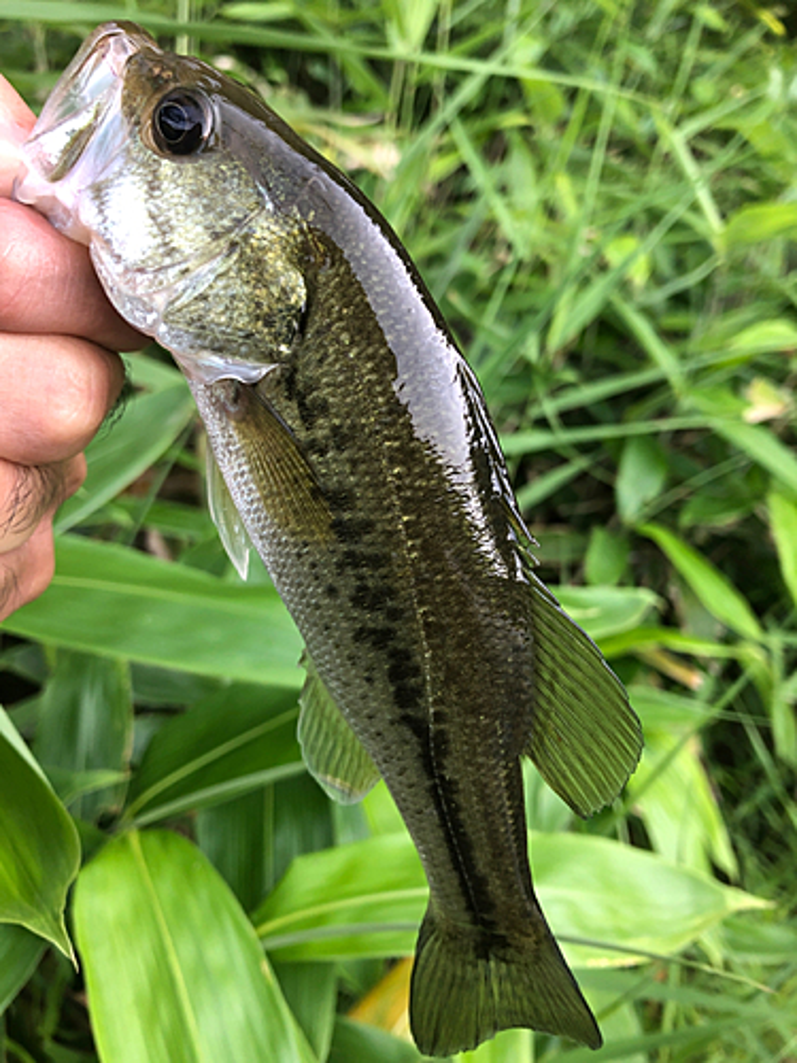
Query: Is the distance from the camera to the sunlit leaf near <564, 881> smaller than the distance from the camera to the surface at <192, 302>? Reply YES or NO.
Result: NO
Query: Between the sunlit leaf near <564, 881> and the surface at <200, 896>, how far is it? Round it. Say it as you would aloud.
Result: nine centimetres
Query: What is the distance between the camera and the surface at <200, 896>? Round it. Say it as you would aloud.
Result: twenty-three centimetres
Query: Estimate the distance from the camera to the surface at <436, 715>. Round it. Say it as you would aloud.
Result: eighteen centimetres
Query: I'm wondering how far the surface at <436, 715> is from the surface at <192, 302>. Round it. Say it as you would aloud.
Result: eight centimetres
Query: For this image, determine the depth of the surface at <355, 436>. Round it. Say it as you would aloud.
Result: sixteen centimetres
